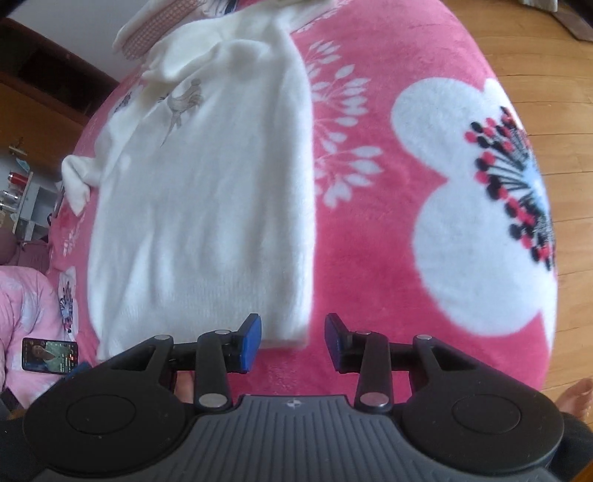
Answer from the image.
Query: From where this photo was taken, how far away is point (351, 291), in cm? A rough figure will do. Digits only.
Result: 18
Query: Say the depth of point (354, 340). [cm] A rough figure will do. Digits only.
Result: 10
Query: Which of point (139, 68) and point (312, 125) is at the greater distance from the camera?
Result: point (139, 68)
Query: What's the distance to point (133, 451) from the camera position, in cm? A rough figure will do. Digits only.
Result: 4
Query: Distance from camera: which is greater, point (488, 403) or point (317, 257)?
Result: point (317, 257)
Query: Point (133, 451) to point (351, 291), how far, in cm? A rough figure will do. Digits only.
Result: 16
